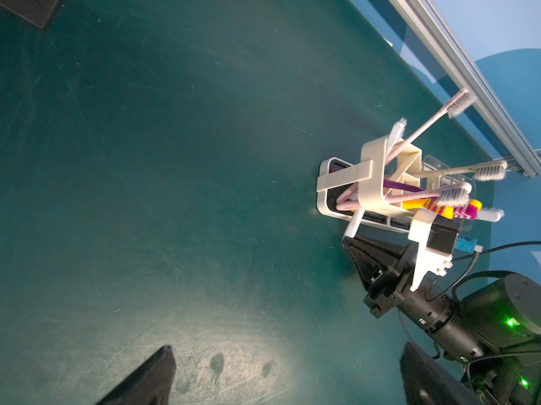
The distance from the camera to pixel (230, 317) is 26.1 centimeters.
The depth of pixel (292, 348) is 29.3 centimeters.
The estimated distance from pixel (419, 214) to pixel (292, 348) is 22.4 centimeters.
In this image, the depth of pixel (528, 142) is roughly 54.7 centimeters.
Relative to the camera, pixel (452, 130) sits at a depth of 54.4 centimeters.
